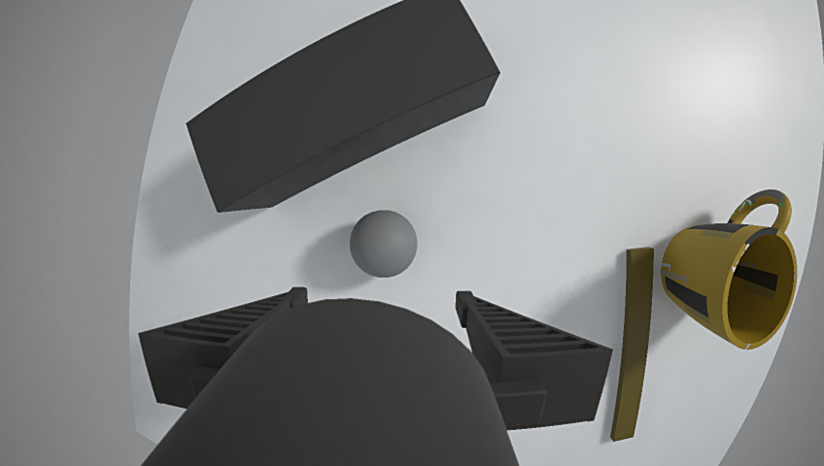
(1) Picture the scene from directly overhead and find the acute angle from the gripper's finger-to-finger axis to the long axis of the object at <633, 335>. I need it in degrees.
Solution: Approx. 84 degrees
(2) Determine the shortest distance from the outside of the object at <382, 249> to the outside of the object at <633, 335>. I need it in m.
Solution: Approx. 0.142 meters
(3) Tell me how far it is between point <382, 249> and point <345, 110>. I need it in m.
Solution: Approx. 0.076 meters
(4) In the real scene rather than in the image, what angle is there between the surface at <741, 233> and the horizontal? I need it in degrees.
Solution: Approx. 89 degrees
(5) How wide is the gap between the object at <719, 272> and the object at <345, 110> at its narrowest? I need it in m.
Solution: Approx. 0.155 meters
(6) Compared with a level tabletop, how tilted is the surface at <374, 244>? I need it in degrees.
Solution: Approx. 9 degrees
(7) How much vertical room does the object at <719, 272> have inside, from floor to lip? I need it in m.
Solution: Approx. 0.073 meters
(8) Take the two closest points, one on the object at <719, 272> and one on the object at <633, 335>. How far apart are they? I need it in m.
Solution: Approx. 0.010 meters
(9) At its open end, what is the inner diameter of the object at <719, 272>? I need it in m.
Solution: Approx. 0.064 meters
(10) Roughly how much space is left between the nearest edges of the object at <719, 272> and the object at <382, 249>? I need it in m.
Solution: Approx. 0.169 meters
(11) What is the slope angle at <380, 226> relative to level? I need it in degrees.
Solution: Approx. 37 degrees
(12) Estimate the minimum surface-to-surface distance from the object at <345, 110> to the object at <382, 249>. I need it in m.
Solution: Approx. 0.033 meters
